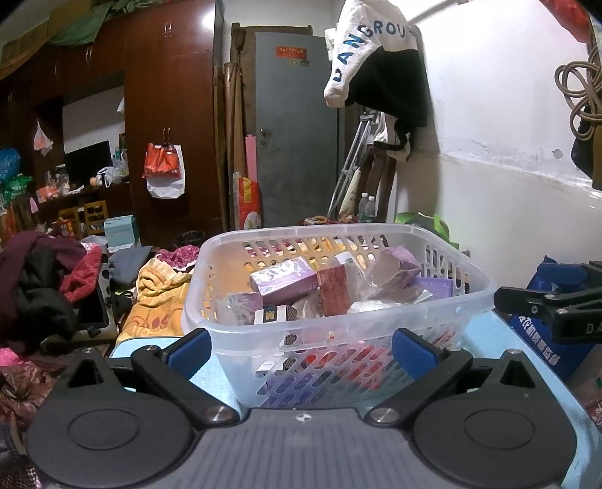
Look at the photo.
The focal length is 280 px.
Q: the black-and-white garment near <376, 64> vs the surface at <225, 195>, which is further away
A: surface at <225, 195>
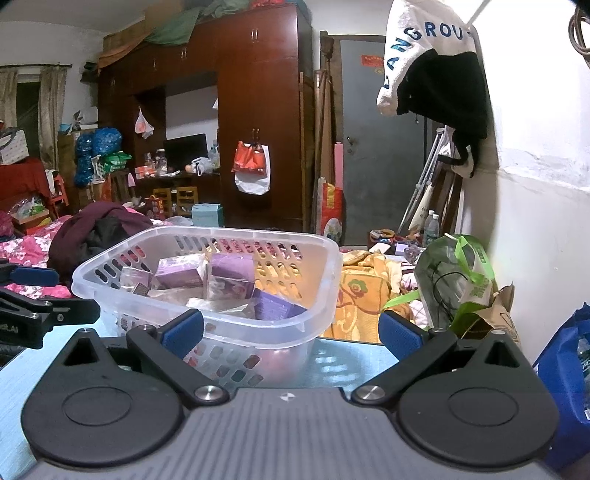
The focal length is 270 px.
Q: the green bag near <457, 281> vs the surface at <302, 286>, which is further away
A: green bag near <457, 281>
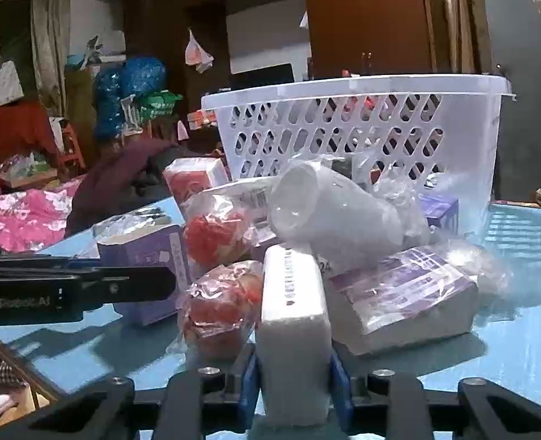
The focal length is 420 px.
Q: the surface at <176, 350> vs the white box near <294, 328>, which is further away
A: surface at <176, 350>
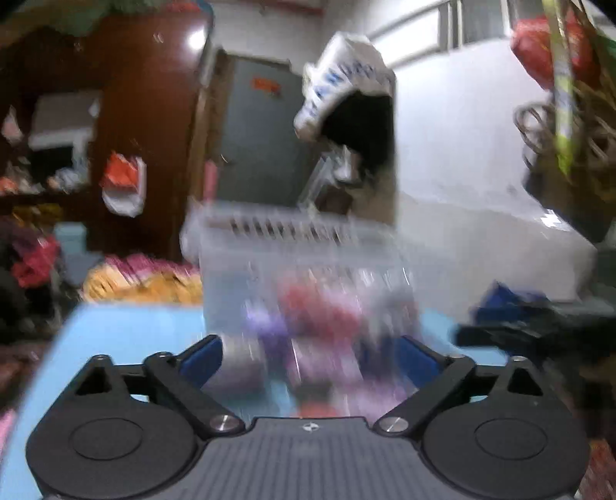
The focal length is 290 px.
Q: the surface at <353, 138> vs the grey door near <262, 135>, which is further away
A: grey door near <262, 135>
